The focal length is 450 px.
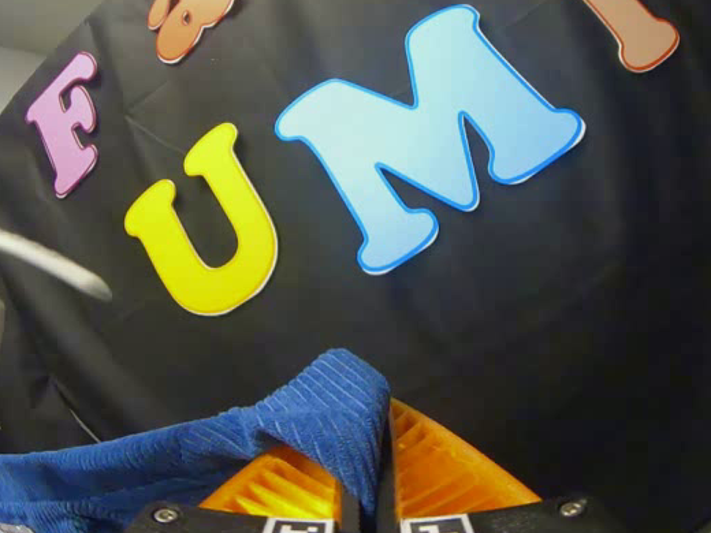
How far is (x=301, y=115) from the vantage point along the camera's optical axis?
0.563m

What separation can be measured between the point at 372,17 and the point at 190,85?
1.069 feet

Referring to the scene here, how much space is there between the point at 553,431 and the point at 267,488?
507 millimetres

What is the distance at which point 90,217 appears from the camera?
2.310 feet

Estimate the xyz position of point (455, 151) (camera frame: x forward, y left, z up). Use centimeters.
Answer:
(49.7, -12.1, 15.5)

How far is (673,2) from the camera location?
14.61 inches

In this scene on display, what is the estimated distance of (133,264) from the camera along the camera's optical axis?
0.676m

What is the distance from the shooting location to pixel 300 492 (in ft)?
0.322

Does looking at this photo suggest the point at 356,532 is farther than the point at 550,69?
No

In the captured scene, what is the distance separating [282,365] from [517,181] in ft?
1.355

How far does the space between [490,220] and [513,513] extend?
452 millimetres

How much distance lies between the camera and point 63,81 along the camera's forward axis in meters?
0.717

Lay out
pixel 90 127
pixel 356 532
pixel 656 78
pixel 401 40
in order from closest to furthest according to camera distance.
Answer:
1. pixel 356 532
2. pixel 656 78
3. pixel 401 40
4. pixel 90 127

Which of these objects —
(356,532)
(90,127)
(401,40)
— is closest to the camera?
(356,532)

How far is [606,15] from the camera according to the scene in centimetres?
40.7

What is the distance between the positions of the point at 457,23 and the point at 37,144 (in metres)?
0.878

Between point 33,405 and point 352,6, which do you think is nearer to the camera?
point 352,6

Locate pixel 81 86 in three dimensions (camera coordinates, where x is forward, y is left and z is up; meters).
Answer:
(0.704, 0.576, 0.393)

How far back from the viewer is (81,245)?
28.06 inches

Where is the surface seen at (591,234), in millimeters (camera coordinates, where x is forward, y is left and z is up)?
(456, -273, 34)

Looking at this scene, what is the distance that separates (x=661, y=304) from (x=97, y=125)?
97.1 cm

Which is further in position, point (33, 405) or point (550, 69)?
point (33, 405)

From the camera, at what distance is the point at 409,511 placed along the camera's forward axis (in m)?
0.089
